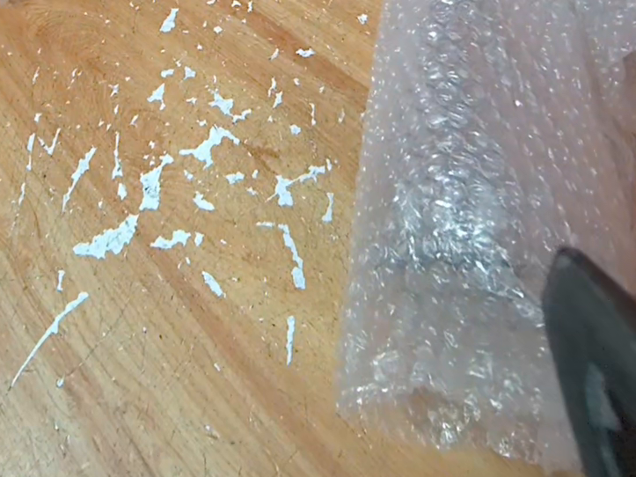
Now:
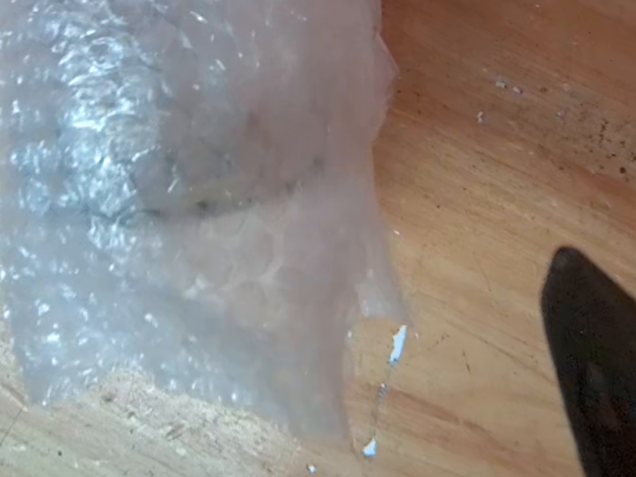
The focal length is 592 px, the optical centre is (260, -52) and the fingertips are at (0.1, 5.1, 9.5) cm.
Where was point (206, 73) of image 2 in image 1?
[528, 198]
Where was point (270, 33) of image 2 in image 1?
[568, 193]
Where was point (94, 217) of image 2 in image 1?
[456, 270]
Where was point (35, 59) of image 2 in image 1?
[414, 161]
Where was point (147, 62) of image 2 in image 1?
[489, 179]
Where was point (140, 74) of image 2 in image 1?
[485, 185]
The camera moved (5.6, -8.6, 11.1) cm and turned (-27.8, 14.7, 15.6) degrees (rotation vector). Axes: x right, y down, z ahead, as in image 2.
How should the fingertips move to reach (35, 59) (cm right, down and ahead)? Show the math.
In image 1: (414, 161)
Lens distortion: small
With the camera's turn undone = (414, 161) rotated by (27.8, -14.7, -15.6) degrees = (264, -161)
Shift in x = 264 − 35 = 229 px
Pixels from centre = 264 − 260 = 4 px
Depth = (focal length × move right − pixels from centre × move ahead) / shift = (592 × 5.6 − 4 × 11.1) / 229 = (3315.2 − 44.4) / 229 = 3270.8 / 229 = 14.3 cm
Right of the camera ≈ -5.4 cm
Down from the camera ≈ 2.5 cm
From the fingertips = (right, down, depth) − fingertips = (-5.4, 2.5, 14.3) − (0.1, 5.1, 9.5) = (-5.5, -2.6, 4.8) cm
Would closing now pinch that exact spot? no
